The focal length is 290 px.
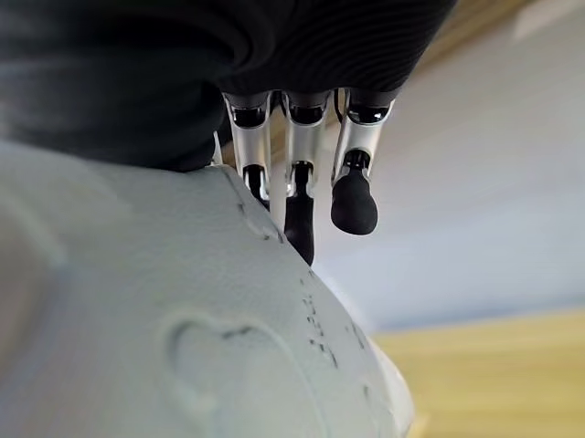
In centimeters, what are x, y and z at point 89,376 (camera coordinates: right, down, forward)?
(-2.6, 2.0, 4.0)

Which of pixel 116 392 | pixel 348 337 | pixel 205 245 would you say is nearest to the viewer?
pixel 116 392

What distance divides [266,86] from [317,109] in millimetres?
59

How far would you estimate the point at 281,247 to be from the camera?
7.7cm

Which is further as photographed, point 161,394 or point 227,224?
point 227,224

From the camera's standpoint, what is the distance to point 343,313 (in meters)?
0.088

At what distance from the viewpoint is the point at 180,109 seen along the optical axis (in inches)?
2.19

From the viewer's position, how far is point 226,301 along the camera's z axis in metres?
0.057

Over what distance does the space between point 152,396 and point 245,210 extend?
0.146 feet

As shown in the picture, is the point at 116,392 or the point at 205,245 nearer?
the point at 116,392

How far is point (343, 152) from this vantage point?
134 mm

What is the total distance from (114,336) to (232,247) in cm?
2.8

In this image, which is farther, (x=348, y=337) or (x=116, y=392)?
(x=348, y=337)

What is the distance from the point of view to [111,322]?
0.043 meters

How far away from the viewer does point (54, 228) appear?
0.044 m

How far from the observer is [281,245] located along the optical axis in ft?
0.257

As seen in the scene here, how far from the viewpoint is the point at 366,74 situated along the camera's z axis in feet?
0.241

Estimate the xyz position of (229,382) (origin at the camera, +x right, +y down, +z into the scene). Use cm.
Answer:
(-0.8, 2.6, 5.0)

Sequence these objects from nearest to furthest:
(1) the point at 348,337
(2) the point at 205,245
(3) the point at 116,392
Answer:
1. (3) the point at 116,392
2. (2) the point at 205,245
3. (1) the point at 348,337

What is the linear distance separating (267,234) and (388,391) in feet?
0.210

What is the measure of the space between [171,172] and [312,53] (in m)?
0.041

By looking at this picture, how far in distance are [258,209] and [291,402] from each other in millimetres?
46

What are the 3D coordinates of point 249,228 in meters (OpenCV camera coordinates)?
(-0.007, -0.001, 0.071)
